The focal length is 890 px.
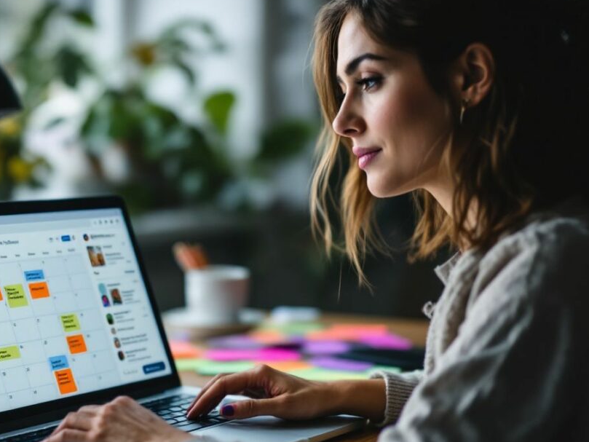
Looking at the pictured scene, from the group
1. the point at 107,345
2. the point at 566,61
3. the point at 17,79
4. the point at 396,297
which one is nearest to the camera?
the point at 566,61

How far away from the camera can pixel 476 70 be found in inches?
37.0

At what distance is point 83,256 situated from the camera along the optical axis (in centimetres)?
115

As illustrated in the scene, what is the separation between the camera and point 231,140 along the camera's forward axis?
10.5ft

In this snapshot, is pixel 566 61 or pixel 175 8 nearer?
pixel 566 61

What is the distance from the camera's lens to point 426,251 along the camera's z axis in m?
1.26

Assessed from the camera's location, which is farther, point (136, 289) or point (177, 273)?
point (177, 273)

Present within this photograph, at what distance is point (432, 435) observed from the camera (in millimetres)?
731

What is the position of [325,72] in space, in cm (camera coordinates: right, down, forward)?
(4, -21, 125)

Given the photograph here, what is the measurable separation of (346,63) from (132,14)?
2.33 m

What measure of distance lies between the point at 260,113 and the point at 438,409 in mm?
2489

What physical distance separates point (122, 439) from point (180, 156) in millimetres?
2047

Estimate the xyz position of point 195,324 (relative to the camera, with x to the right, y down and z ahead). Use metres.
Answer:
(-0.19, 0.20, 1.67)

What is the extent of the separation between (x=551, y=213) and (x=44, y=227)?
62cm

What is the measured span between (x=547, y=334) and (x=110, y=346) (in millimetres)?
590

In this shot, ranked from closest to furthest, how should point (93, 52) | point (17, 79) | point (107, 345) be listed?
point (107, 345), point (17, 79), point (93, 52)

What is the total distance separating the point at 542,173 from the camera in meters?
0.90

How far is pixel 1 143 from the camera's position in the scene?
2.25 m

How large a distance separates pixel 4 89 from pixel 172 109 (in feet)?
5.39

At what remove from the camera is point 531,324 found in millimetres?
755

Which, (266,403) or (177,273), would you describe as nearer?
(266,403)

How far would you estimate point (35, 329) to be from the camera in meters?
1.05

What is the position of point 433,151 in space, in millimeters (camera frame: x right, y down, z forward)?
(150, -75, 972)
